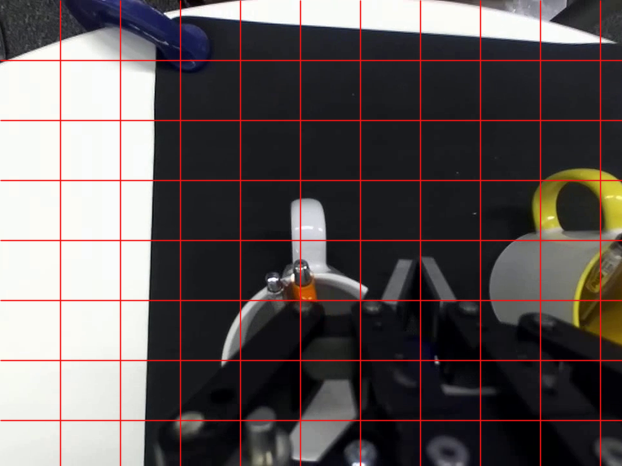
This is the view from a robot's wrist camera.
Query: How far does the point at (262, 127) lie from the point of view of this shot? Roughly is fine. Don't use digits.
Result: Twelve inches
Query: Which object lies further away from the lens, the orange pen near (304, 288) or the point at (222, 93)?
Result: The point at (222, 93)
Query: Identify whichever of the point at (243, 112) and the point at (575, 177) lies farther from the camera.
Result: The point at (243, 112)
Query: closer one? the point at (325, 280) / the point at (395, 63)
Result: The point at (325, 280)
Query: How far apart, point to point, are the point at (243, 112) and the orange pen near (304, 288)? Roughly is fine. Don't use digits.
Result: Six inches
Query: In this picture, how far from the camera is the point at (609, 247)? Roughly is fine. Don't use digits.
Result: Eight inches
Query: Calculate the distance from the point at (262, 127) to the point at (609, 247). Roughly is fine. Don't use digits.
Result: Eight inches
